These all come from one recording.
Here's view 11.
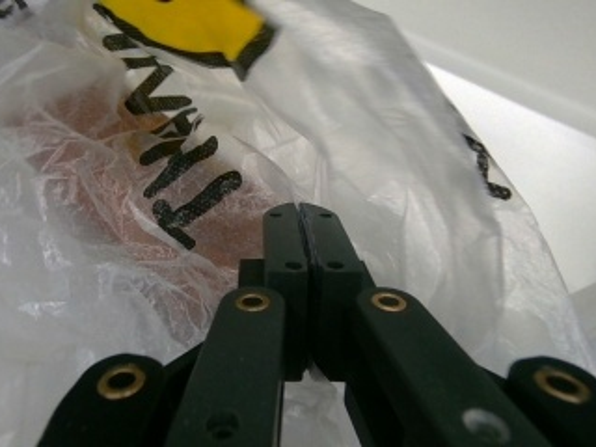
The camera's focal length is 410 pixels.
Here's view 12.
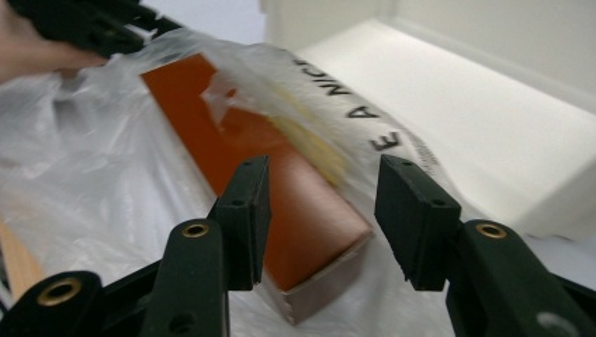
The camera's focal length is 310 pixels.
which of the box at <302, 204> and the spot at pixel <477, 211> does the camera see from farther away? The spot at pixel <477, 211>.
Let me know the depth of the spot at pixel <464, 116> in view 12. 252 millimeters.
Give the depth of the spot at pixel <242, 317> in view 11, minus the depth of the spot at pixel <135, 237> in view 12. -119 millimeters.
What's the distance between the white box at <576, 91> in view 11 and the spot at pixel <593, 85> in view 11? 8 millimeters.
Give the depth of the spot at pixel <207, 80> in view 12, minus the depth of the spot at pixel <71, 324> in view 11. 51 millimeters.
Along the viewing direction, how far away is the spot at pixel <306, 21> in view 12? 305 millimeters.
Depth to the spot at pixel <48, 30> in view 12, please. 212 millimeters.
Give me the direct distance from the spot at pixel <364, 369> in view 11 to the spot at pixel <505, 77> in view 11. 265 millimeters.
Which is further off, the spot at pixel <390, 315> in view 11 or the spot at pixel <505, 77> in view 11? The spot at pixel <505, 77> in view 11.
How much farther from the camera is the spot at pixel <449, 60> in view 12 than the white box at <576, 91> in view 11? 44 millimeters.
